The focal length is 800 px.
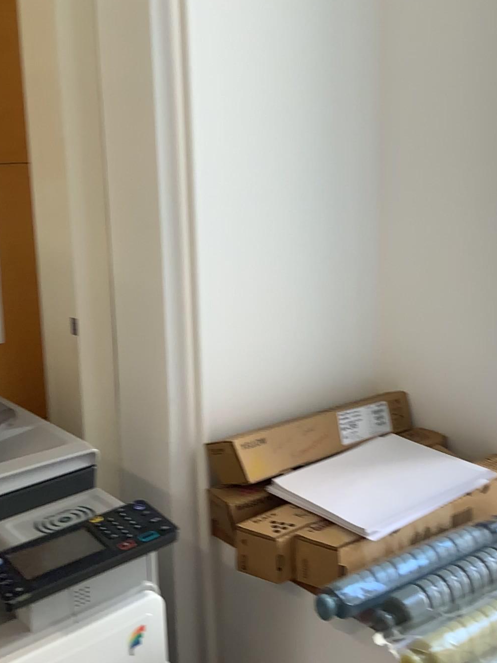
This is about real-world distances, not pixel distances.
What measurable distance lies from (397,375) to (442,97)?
56 cm

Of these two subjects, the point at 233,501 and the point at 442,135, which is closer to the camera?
the point at 233,501

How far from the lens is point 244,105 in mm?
1300

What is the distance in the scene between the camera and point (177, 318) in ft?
4.20

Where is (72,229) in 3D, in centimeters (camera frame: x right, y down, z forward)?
(-30, -17, 136)

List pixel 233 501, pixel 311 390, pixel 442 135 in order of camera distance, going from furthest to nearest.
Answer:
pixel 311 390
pixel 442 135
pixel 233 501

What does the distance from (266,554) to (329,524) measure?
11cm

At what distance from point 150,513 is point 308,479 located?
1.12 ft

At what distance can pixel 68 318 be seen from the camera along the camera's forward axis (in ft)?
4.65

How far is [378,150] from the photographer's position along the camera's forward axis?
1534mm

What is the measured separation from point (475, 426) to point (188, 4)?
35.8 inches

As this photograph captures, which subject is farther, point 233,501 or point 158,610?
point 233,501

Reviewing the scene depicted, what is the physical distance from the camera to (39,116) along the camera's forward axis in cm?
134

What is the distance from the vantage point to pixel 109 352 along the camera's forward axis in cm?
139

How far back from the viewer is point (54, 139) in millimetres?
1329

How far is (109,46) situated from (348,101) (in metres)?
0.45

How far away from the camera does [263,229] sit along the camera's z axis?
138cm

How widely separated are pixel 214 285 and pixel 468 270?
1.58ft

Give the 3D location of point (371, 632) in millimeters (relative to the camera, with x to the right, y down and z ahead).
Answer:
(165, 400, 1088)

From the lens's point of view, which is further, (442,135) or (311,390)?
(311,390)

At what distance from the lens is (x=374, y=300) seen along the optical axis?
161 centimetres

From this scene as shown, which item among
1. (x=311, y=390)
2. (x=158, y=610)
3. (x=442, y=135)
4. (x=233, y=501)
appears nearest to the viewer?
(x=158, y=610)

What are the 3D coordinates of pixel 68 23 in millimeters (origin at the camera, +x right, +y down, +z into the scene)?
(-293, -501, 1279)
